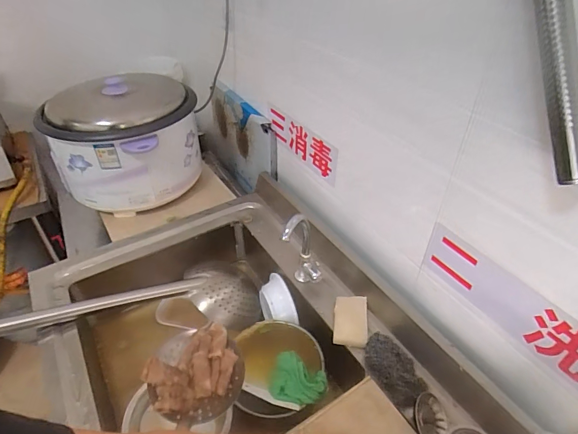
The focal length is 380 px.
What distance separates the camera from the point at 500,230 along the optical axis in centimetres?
50.9

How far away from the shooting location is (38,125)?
861 millimetres

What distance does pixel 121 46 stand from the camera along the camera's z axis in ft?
4.631

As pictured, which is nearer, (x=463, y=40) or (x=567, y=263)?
(x=567, y=263)

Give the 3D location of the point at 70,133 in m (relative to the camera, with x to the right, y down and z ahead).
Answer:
(-0.476, -0.182, 0.826)

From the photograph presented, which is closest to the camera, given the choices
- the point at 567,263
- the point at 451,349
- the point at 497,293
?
the point at 567,263

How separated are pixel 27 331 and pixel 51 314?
5.0cm

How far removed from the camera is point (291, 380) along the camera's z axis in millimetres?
693

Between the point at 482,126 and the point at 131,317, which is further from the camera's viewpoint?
the point at 131,317

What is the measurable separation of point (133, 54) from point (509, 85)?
138.1 cm

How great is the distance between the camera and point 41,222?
1.114 meters

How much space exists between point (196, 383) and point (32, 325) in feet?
1.191

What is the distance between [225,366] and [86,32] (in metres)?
1.435

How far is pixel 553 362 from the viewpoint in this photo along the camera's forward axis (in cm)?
50.4

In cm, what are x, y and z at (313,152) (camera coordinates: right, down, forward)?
(5.5, -14.6, 85.8)

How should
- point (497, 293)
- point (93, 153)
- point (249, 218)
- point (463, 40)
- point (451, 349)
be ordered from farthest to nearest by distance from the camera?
point (249, 218), point (93, 153), point (451, 349), point (497, 293), point (463, 40)

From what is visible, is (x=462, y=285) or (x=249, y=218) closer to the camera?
(x=462, y=285)

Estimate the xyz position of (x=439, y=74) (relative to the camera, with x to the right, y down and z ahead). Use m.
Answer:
(0.212, -0.201, 0.533)

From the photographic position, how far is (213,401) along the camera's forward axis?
0.565 metres

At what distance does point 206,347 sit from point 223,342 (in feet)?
0.093

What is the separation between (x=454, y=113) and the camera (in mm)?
517

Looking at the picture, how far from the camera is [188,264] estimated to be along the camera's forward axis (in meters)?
0.929

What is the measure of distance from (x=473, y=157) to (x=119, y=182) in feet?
2.513
